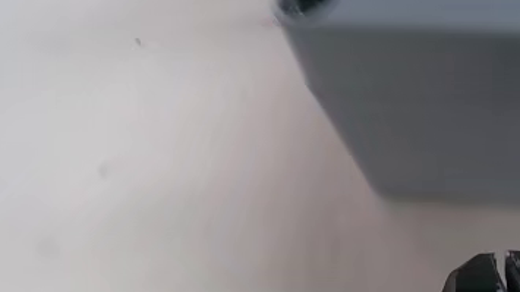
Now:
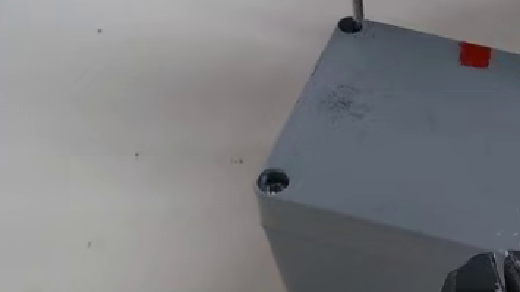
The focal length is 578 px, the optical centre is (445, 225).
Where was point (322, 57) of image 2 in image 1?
out of view
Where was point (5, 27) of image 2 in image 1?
out of view
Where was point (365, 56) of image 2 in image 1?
out of view
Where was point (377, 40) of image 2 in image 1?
out of view
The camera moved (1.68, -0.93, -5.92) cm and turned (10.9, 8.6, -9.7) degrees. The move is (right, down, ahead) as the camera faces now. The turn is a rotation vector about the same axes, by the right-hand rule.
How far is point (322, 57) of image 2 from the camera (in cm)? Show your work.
Same point in image 1: out of view, so can't triangulate
Depth: about 16.0 cm
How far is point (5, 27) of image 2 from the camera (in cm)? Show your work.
Same point in image 1: out of view, so can't triangulate
Depth: about 22.9 cm
